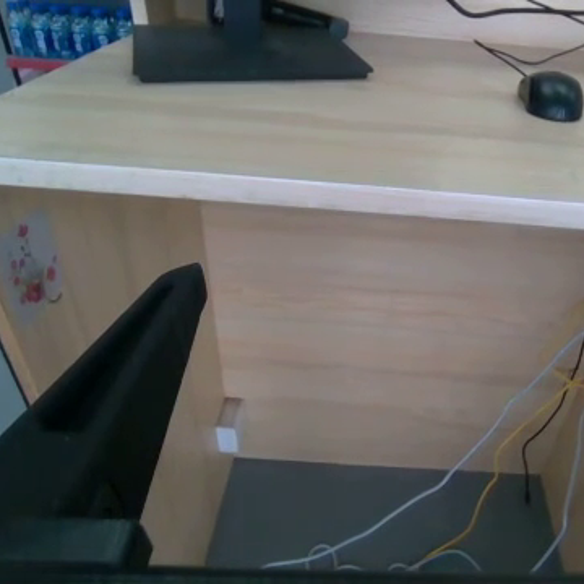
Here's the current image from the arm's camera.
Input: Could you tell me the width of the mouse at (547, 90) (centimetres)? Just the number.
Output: 5.5
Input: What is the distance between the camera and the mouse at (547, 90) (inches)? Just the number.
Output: 18.2
